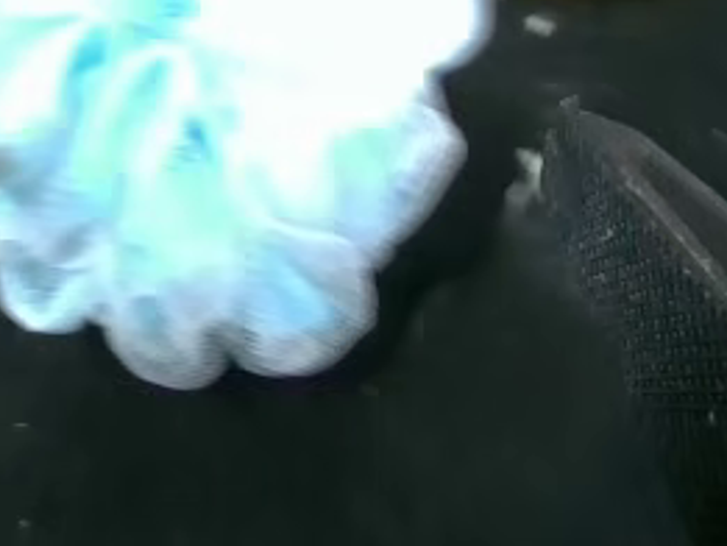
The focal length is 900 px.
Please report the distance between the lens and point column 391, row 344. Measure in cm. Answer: 27.7 cm
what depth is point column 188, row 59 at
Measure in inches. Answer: 7.1 in
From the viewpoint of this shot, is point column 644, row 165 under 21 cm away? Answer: Yes
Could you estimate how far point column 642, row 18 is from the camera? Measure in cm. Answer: 31.6 cm
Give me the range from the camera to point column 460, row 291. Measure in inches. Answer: 11.2 in
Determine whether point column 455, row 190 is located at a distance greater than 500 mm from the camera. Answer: No
